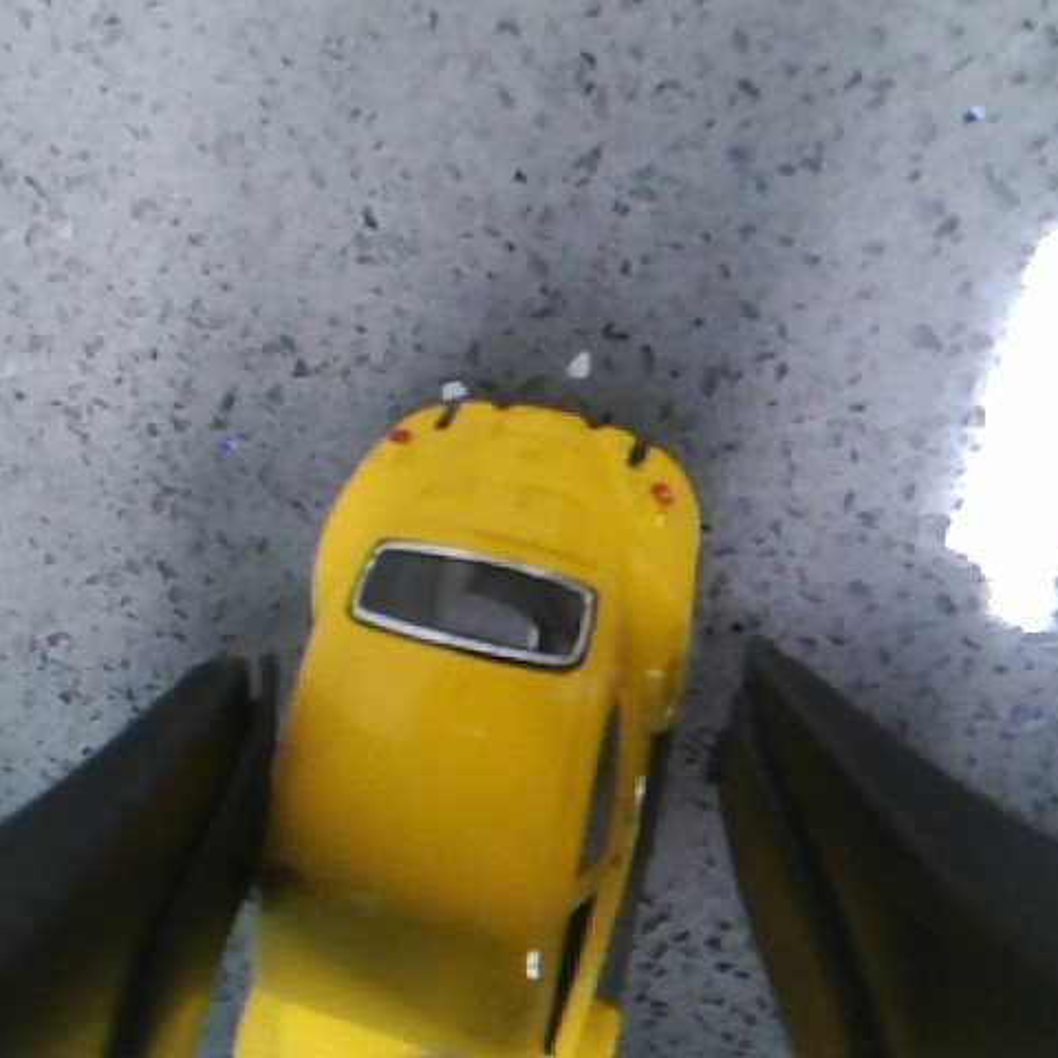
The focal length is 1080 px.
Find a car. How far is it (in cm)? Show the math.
Location: (494, 666)
Endpoints: (291, 713), (647, 778)
Size in the image = sqrt((647 - 291)^2 + (778 - 713)^2) = 362 px
True size: about 3.9 cm
Distance from the camera = focal length * true size / size in the image = 1080 * 3.9 / 362 = 11.6 cm
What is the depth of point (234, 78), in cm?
15.3
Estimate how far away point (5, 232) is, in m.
0.165
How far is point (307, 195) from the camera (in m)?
0.151
